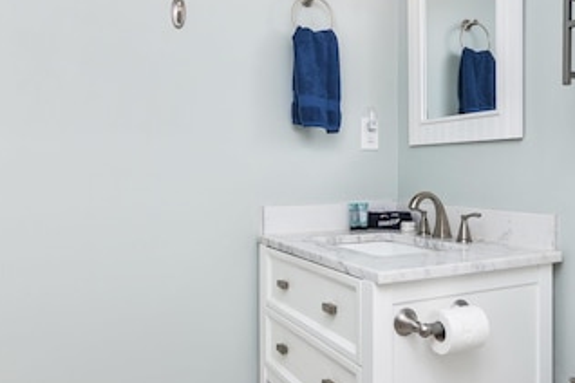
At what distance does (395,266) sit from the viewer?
1184mm

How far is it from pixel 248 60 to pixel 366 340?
108cm

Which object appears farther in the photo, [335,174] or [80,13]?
[335,174]

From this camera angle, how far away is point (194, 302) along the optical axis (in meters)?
1.78

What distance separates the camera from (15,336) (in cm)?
160

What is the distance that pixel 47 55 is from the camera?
164cm

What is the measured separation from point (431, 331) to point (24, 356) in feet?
3.84

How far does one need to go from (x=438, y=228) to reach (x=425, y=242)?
0.10m

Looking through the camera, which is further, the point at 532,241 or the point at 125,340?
the point at 125,340

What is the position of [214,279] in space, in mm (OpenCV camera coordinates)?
(-232, 294, 1809)

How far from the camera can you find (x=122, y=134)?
1.70 metres

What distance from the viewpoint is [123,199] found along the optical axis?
1706 mm

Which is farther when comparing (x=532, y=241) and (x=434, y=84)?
(x=434, y=84)

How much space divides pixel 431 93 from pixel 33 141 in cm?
125

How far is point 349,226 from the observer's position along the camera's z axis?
1931mm

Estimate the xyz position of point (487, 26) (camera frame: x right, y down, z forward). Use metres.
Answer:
(0.61, -0.50, 1.57)

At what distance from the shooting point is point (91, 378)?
5.49 ft

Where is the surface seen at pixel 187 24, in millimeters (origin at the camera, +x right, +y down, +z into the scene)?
(-304, -527, 1780)

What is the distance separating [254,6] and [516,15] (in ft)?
2.83

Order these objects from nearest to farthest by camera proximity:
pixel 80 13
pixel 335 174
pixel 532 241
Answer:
pixel 532 241, pixel 80 13, pixel 335 174

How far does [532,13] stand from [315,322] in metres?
1.04

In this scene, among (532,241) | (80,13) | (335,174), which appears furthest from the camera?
(335,174)

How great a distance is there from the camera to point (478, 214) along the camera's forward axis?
1.57m
